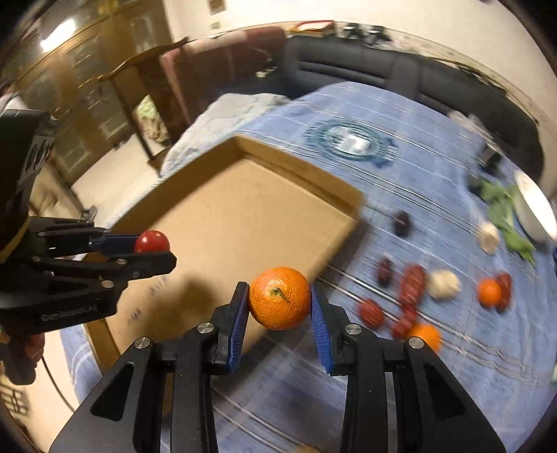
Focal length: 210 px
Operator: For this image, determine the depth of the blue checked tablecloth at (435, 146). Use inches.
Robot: 11.7
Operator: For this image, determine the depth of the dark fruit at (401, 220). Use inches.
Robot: 7.8
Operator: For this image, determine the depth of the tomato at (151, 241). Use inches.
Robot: 6.1
